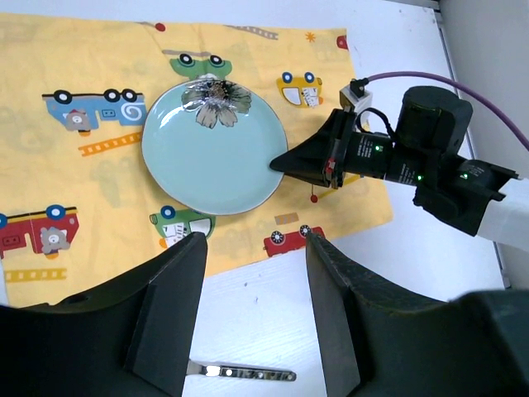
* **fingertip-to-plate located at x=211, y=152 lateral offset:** 7 cm to the left
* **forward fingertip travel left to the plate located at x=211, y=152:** 26 cm
